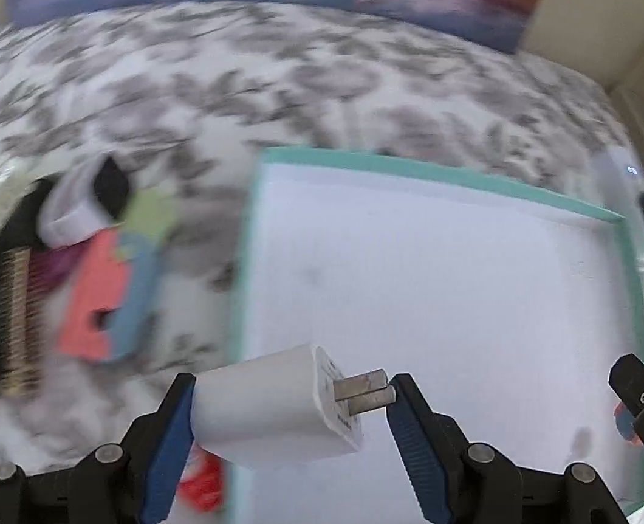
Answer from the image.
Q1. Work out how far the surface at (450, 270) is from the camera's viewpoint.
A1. The camera is 21.9 centimeters from the surface at (450, 270).

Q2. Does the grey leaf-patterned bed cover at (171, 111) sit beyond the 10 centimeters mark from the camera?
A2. Yep

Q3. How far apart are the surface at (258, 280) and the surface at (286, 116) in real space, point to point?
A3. About 12.4 centimeters, straight-line.

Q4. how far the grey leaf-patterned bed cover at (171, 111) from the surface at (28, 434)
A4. I get 23.1 centimeters.

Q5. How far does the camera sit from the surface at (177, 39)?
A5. That's 26.9 centimeters.

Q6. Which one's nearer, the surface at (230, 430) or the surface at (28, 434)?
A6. The surface at (230, 430) is in front.

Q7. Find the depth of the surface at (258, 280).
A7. Looks like 19.6 centimeters.

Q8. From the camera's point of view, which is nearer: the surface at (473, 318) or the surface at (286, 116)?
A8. The surface at (473, 318), by the look of it.

